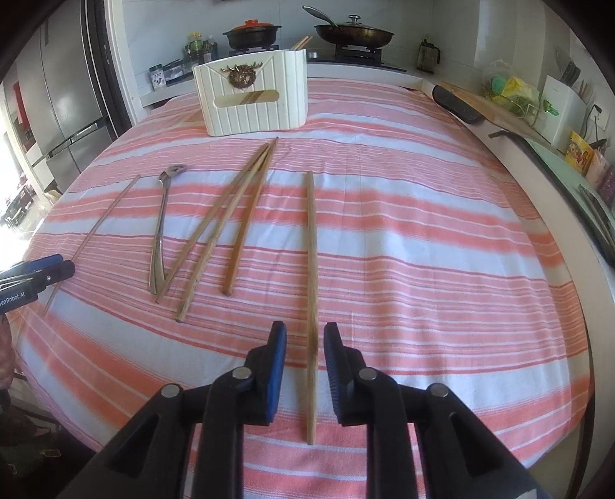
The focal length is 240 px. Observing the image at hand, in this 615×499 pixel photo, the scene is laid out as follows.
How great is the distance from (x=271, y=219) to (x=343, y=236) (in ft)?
0.20

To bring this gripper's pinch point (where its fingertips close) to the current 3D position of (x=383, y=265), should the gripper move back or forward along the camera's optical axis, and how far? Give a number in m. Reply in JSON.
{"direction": "forward", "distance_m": 0.036}

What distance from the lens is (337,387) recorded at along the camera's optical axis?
76mm

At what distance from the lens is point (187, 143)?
31.0 cm

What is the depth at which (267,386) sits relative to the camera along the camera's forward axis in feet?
0.24

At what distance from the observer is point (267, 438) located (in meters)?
0.10

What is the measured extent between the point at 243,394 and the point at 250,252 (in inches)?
4.73

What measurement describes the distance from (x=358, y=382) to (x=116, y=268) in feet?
0.73

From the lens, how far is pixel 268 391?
0.235ft

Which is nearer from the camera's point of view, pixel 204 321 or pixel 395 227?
pixel 204 321

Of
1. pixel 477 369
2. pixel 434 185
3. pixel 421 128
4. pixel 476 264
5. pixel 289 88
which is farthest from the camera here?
pixel 421 128

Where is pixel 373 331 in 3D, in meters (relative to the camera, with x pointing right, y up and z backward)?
(0.043, -0.041, -0.137)

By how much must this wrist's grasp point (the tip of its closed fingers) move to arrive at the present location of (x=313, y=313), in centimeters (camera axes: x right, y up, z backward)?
(0.5, 0.7, -1.6)

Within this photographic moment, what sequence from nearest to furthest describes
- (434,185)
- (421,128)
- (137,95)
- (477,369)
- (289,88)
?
(477,369), (434,185), (289,88), (421,128), (137,95)

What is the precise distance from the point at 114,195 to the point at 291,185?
0.26 metres

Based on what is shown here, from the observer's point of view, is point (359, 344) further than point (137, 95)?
No

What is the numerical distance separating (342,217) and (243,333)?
0.12 m

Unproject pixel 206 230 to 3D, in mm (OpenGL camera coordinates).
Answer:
(-85, 31, -193)

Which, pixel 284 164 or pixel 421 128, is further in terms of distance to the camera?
pixel 421 128

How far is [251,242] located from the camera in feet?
0.59

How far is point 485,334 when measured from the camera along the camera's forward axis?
0.419 feet

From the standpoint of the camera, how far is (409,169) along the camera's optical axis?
24.2 cm

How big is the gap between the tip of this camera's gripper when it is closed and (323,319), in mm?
19

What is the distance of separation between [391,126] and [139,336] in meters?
0.42

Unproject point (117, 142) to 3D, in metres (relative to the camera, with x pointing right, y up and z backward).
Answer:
(-0.468, 0.310, -0.394)

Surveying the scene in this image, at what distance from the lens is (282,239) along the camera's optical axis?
0.603ft

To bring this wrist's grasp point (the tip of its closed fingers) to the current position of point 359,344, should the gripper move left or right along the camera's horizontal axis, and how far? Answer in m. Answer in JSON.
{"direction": "right", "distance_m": 0.032}
